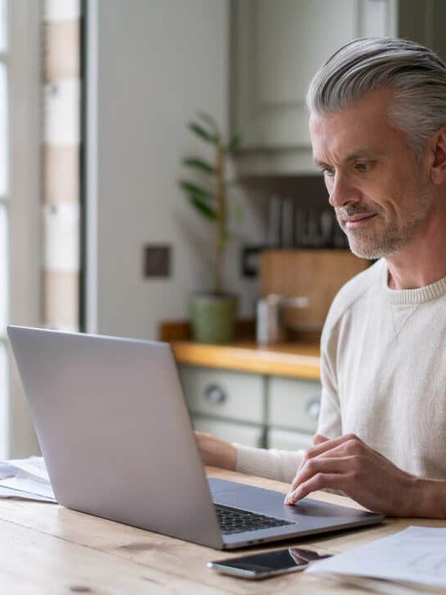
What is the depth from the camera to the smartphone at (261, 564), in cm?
122.5
